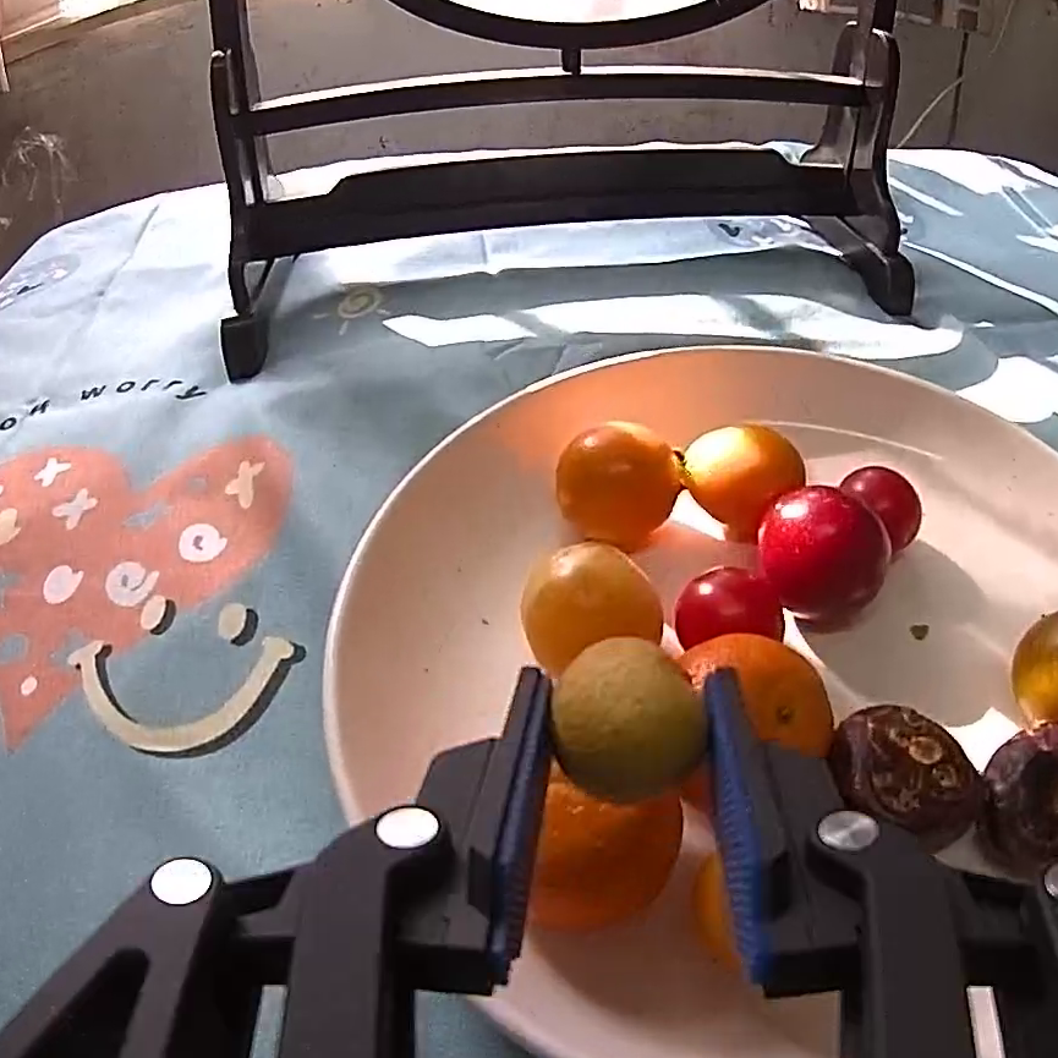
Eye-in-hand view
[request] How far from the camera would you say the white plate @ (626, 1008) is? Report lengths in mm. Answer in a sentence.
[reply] Along the camera's viewing axis, the white plate @ (626, 1008) is 136 mm out.
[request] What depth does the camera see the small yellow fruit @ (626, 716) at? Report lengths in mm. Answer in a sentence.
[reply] The small yellow fruit @ (626, 716) appears at a camera distance of 108 mm.
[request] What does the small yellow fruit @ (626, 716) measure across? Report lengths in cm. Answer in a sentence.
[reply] A gripper closing on the small yellow fruit @ (626, 716) needs an opening of about 2.3 cm.
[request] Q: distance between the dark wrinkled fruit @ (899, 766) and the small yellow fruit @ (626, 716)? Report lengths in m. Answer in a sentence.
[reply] A string stretched from the dark wrinkled fruit @ (899, 766) to the small yellow fruit @ (626, 716) would measure 0.089 m.
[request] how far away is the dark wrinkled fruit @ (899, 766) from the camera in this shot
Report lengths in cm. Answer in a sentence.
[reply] Along the camera's viewing axis, the dark wrinkled fruit @ (899, 766) is 16.1 cm out.
